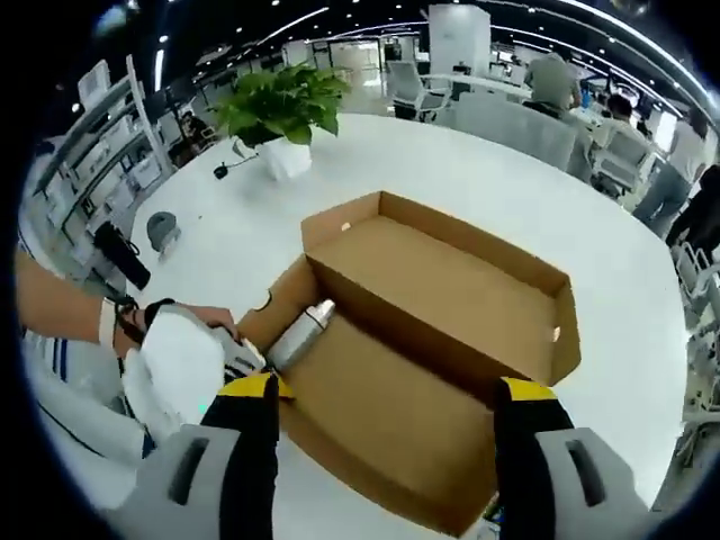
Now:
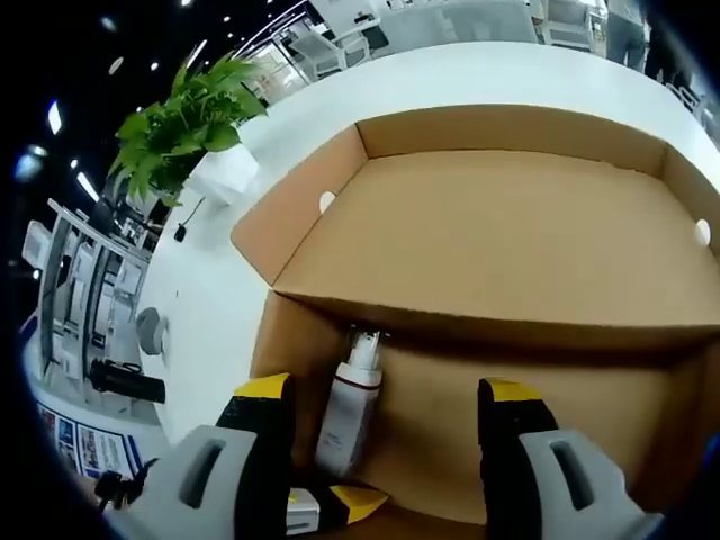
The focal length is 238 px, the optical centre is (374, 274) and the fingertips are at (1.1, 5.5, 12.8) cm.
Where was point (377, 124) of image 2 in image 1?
[392, 199]
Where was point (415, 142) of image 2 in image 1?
[408, 219]
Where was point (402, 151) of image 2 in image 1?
[399, 220]
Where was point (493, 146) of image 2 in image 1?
[452, 244]
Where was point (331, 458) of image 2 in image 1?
[278, 353]
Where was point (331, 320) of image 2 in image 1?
[318, 284]
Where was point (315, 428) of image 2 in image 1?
[278, 335]
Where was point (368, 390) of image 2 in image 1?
[319, 326]
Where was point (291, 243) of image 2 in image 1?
[321, 237]
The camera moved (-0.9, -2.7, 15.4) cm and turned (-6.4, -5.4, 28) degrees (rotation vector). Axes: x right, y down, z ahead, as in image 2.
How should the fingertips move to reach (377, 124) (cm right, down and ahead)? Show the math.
Match in image 1: (392, 199)
Lens distortion: too large to triangulate
Estimated depth ≈ 18.0 cm
Right of the camera ≈ 0.2 cm
Down from the camera ≈ -13.2 cm
Offset = (right, down, depth) - fingertips = (0.2, -13.2, 18.0) - (1.1, 5.5, 12.8) = (-0.9, -18.7, 5.2) cm
Between the fingers? no
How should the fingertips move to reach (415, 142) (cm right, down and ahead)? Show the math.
Match in image 1: (408, 219)
Lens distortion: too large to triangulate
Estimated depth ≈ 18.2 cm
Right of the camera ≈ 3.5 cm
Down from the camera ≈ -11.5 cm
Offset = (right, down, depth) - fingertips = (3.5, -11.5, 18.2) - (1.1, 5.5, 12.8) = (2.4, -17.0, 5.4) cm
Between the fingers? no
